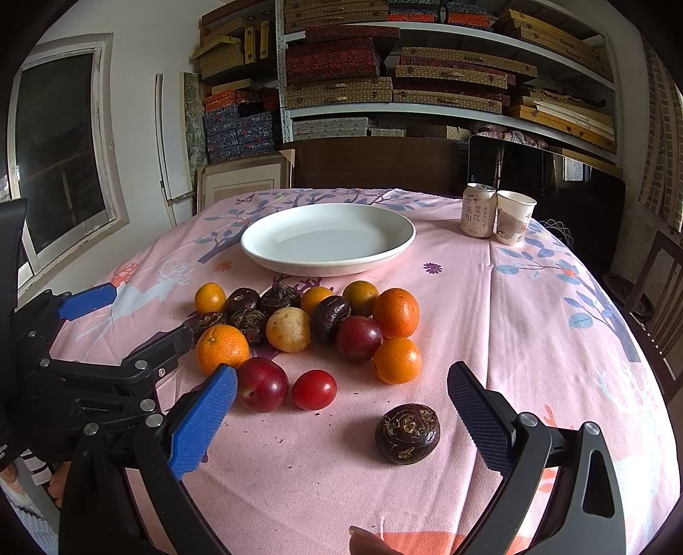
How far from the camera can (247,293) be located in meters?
0.27

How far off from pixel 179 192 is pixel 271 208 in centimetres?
117.4

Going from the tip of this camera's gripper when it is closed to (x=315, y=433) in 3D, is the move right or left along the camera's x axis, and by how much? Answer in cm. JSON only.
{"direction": "left", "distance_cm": 2.0}

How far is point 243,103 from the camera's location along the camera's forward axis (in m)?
1.25

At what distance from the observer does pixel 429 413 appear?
148mm

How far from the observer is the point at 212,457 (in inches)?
5.46

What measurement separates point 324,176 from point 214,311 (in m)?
1.15

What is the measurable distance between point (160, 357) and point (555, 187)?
142.3 cm

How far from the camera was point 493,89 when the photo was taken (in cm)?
81.3

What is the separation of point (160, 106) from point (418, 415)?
68.28 inches

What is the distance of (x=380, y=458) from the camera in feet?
0.47

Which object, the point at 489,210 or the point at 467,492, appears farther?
the point at 489,210

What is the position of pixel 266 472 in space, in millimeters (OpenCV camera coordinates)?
(-49, 116, 134)

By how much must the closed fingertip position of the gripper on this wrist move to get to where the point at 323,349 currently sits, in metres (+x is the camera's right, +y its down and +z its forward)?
(-0.019, 0.015, 0.100)

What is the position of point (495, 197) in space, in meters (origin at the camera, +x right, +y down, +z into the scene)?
(0.261, -0.160, 0.377)

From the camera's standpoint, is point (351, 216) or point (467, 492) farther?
point (351, 216)

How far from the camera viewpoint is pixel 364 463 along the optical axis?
0.460 feet

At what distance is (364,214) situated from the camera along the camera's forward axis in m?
0.47

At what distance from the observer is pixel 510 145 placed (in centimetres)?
84.7

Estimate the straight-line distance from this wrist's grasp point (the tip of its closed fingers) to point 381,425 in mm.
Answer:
55

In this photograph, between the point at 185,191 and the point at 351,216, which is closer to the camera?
the point at 351,216

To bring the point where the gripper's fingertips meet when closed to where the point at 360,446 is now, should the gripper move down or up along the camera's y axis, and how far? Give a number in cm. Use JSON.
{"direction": "down", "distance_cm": 6.5}

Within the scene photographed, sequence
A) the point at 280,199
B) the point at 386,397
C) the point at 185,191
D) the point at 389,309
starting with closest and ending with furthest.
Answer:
the point at 386,397 → the point at 389,309 → the point at 280,199 → the point at 185,191

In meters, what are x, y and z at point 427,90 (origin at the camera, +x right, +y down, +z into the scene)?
(0.398, -0.952, 0.934)

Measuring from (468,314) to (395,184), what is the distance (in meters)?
1.07

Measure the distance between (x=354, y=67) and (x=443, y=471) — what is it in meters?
1.33

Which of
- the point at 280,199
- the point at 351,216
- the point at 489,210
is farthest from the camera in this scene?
the point at 280,199
